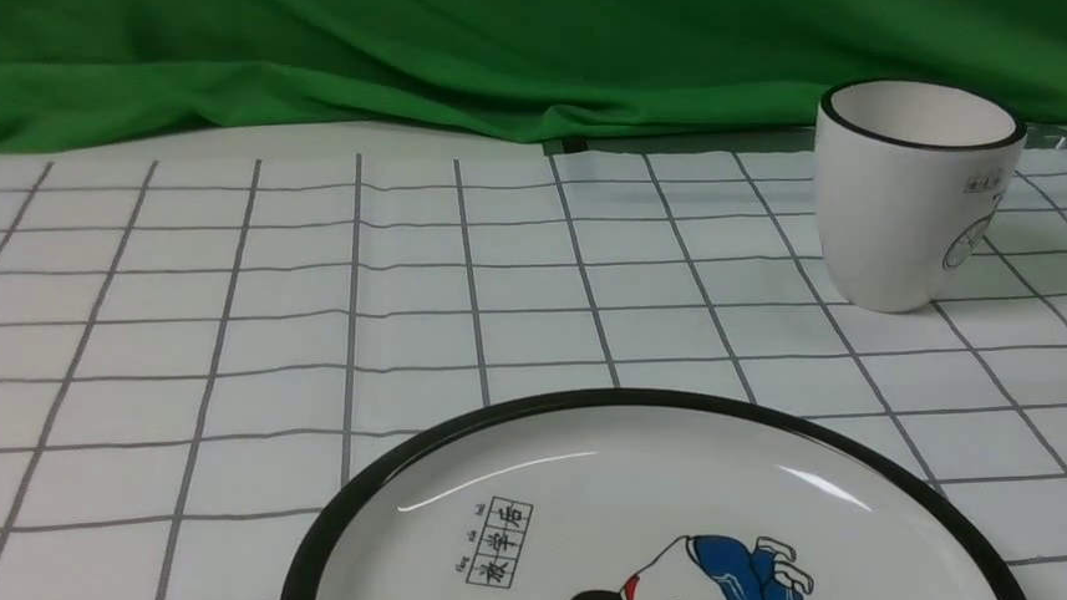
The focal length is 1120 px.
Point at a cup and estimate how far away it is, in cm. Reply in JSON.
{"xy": [924, 177], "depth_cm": 41.4}
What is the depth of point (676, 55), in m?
0.616
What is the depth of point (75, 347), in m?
0.413
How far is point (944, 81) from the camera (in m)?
0.634
